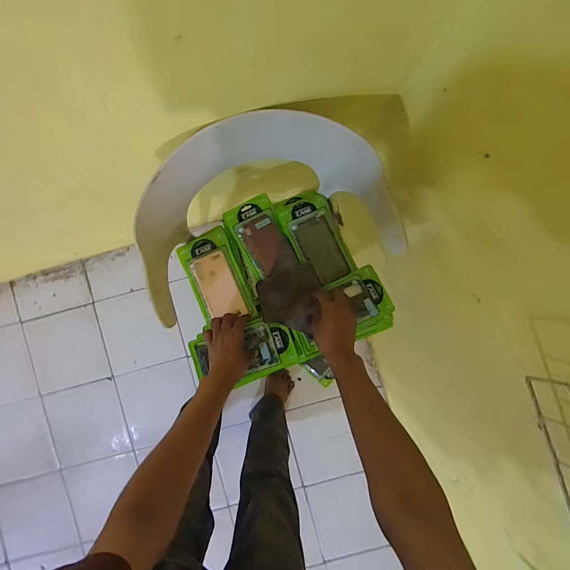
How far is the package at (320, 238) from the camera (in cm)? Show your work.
Endpoints: (297, 194), (342, 278)
Real span ≈ 21.5 cm
Apparent span = sqrt((342 - 297)^2 + (278 - 194)^2) = 95 px
Focal length ≈ 330 px
Depth = focal length * real span / apparent span = 330 * 21.5 / 95 = 74.7 cm
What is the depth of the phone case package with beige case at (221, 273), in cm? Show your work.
Endpoints: (211, 228), (251, 319)
Real span ≈ 22.1 cm
Apparent span = sqrt((251 - 211)^2 + (319 - 228)^2) = 99 px
Depth = focal length * real span / apparent span = 330 * 22.1 / 99 = 73.7 cm
